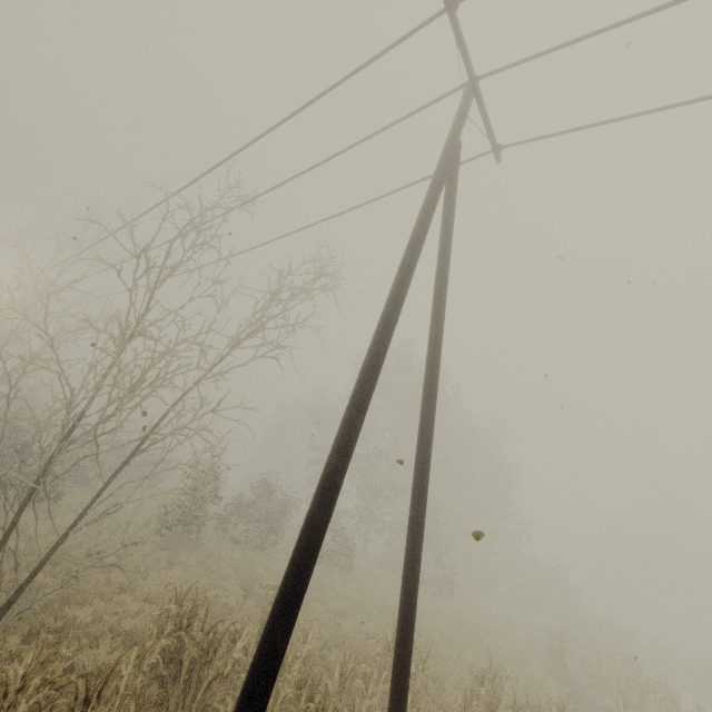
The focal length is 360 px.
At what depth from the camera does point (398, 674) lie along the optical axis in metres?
4.96

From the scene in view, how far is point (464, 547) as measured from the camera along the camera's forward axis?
105ft

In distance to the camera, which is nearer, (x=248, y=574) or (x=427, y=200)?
(x=427, y=200)

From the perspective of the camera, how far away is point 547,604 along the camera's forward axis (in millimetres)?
29453

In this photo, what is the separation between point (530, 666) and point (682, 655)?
19.3 m

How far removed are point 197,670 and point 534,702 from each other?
11.3m

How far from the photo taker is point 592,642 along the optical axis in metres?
18.5

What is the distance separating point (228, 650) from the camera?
23.4 feet

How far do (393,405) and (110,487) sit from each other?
20389 millimetres

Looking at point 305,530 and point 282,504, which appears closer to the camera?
point 305,530

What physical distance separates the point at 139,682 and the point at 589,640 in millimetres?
22389

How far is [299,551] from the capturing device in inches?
140

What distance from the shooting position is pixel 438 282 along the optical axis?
5805 mm

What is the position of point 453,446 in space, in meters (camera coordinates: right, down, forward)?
(8.25, 7.68, 30.16)

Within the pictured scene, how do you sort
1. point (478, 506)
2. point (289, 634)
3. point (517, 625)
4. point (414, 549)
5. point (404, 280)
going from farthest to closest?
point (478, 506)
point (517, 625)
point (414, 549)
point (404, 280)
point (289, 634)

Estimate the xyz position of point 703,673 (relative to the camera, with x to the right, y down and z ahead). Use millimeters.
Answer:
(20142, 18401, 20625)

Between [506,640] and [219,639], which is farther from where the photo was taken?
[506,640]

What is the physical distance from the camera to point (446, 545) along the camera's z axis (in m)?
24.5

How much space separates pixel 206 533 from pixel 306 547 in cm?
1994

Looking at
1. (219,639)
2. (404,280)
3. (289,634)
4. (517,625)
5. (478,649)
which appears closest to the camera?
(289,634)

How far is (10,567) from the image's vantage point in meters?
9.30
